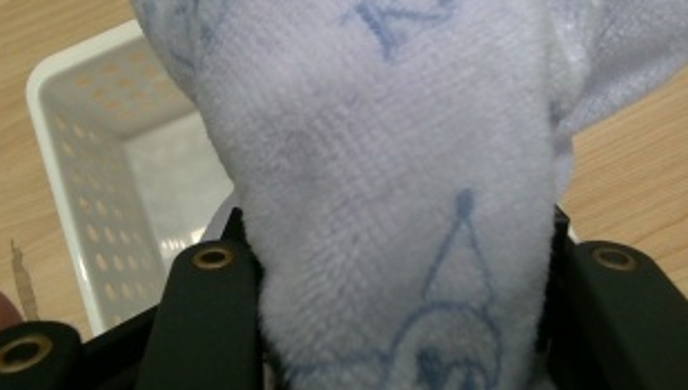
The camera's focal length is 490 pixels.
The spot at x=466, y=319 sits sixty-seven millimetres from the camera.
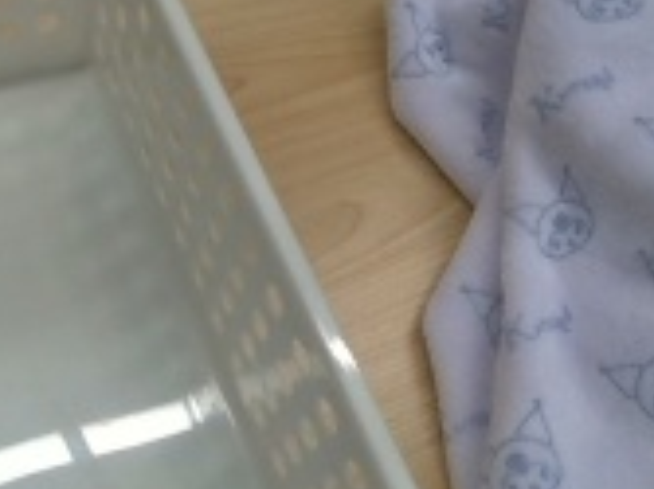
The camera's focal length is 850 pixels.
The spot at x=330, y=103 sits three hundred twenty-one millimetres from the camera.
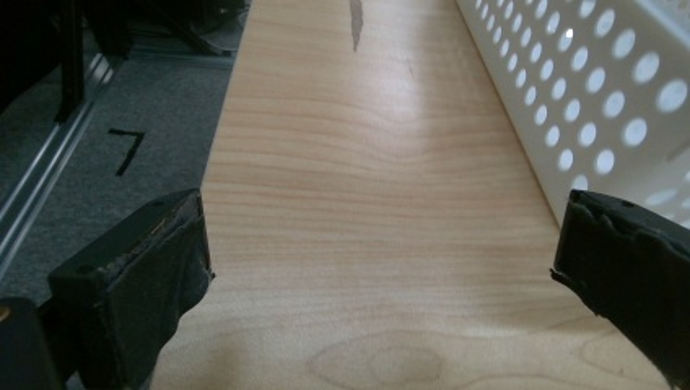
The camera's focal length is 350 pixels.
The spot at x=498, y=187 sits one hundred seventy millimetres from the camera.
